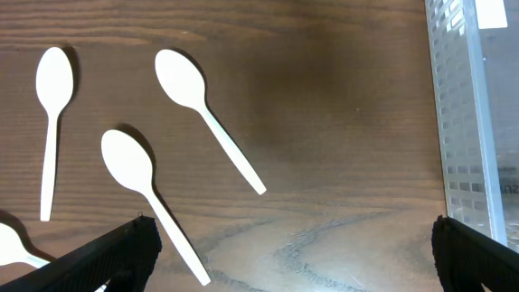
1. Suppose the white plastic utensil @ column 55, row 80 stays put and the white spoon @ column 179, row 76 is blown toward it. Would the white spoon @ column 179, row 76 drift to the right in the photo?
No.
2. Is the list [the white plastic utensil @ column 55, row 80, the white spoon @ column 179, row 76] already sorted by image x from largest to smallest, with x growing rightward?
No.
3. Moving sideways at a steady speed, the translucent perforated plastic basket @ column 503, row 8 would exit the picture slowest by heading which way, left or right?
Left.
